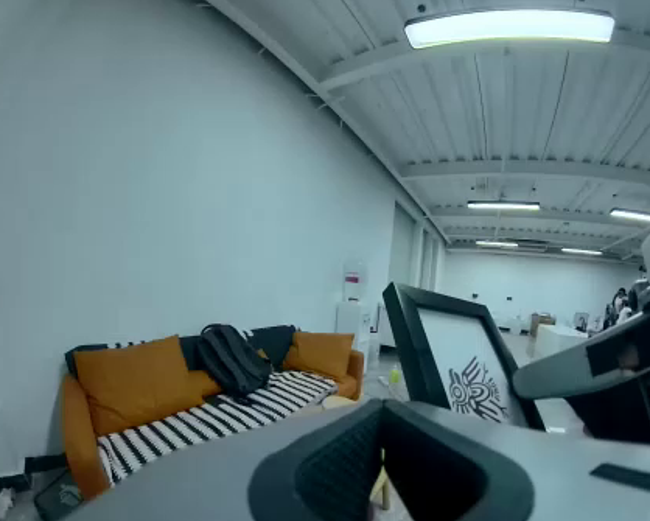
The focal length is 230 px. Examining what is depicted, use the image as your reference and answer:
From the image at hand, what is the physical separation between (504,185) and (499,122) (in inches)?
67.84

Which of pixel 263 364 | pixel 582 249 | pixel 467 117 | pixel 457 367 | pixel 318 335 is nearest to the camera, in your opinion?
pixel 457 367

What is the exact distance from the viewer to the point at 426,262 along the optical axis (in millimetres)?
4991

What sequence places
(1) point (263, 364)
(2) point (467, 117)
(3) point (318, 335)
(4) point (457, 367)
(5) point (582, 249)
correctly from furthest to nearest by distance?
(5) point (582, 249), (2) point (467, 117), (3) point (318, 335), (1) point (263, 364), (4) point (457, 367)

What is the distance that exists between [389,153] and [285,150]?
182.4 centimetres

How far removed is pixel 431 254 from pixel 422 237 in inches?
20.35

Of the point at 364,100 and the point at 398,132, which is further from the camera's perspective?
the point at 398,132

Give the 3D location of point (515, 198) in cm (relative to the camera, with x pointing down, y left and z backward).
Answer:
(-128.4, -349.6, -347.5)

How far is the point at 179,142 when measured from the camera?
127.0 centimetres

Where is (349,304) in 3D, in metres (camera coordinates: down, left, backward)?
(0.470, -0.253, -2.491)

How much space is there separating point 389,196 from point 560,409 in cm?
373.9

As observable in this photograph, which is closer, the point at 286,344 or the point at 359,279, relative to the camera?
the point at 286,344

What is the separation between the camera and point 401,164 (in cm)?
342.7

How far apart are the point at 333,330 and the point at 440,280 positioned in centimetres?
387.1

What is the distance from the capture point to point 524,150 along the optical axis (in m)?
2.174

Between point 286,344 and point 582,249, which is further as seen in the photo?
point 582,249

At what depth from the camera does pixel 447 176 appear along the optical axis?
10.014ft

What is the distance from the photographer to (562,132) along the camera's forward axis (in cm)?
162.7

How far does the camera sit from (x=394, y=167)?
3.215 meters

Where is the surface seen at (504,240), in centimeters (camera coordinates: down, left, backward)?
(-56.7, -410.4, -445.1)

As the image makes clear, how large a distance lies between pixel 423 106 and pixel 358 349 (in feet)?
8.916

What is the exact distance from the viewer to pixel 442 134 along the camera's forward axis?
98.23 inches

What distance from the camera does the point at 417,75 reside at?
176.2cm
